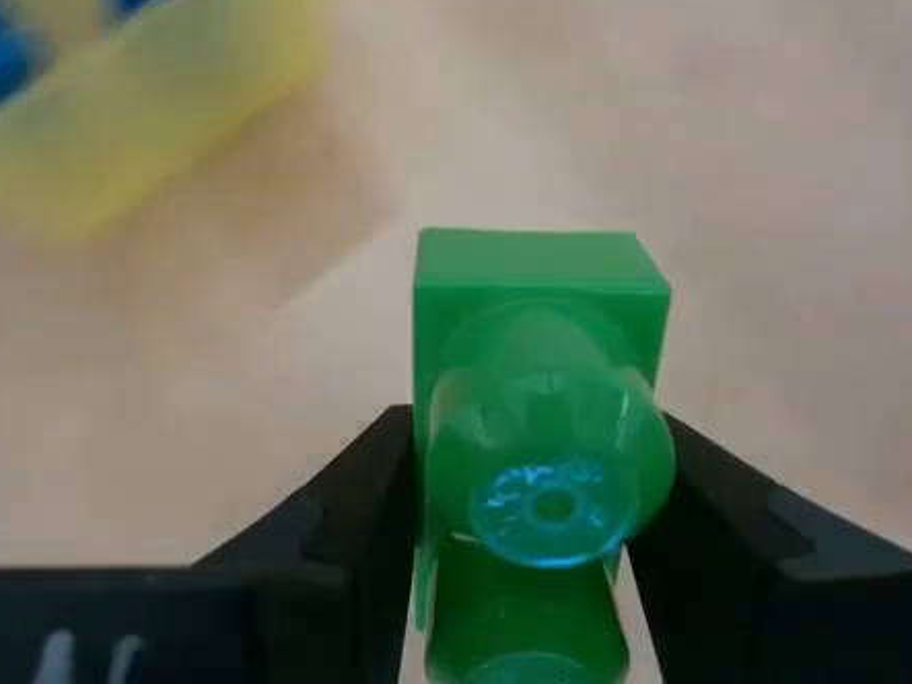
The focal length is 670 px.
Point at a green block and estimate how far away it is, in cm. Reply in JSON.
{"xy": [540, 415], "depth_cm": 6.6}
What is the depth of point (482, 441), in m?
0.067
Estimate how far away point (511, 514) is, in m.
0.068
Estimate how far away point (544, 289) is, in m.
0.079
